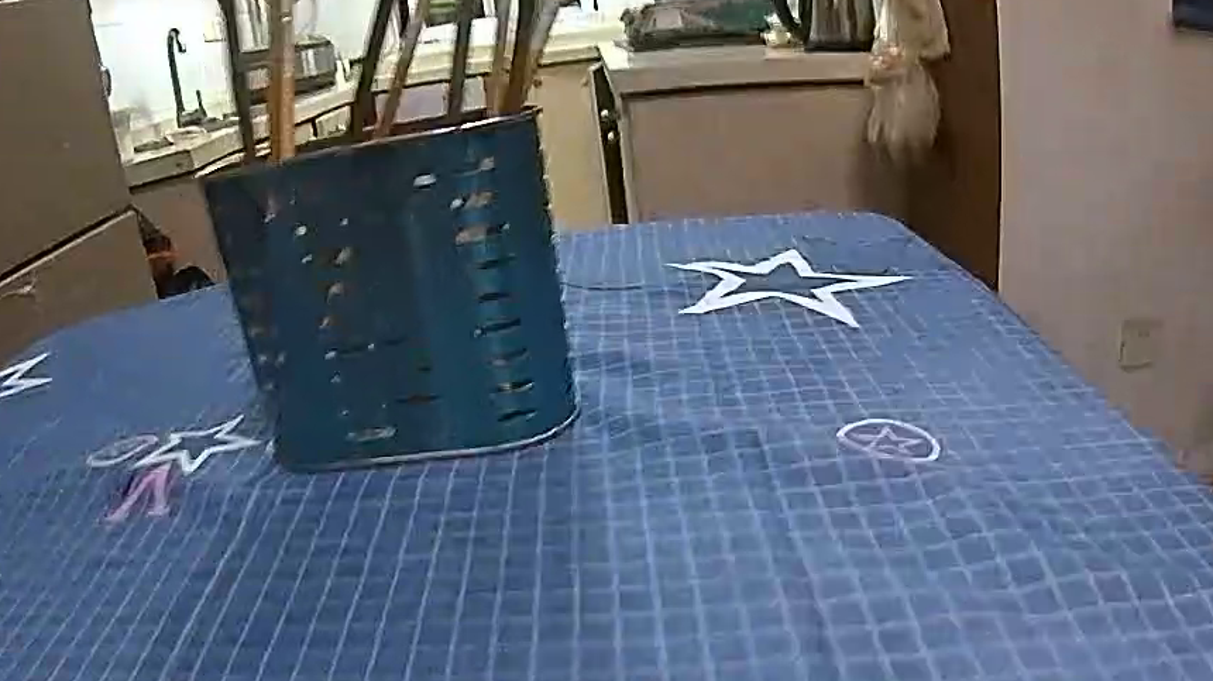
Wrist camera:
### In this gripper camera view, is the utensil holder located at (389, 268) too wide to fit between fingers that open to 6.3 centimeters? Write 1 for yes and 0 for no.
1

### Should the utensil holder located at (389, 268) be moved right or left so that it lands in the horizontal middle of the photo?
Right.

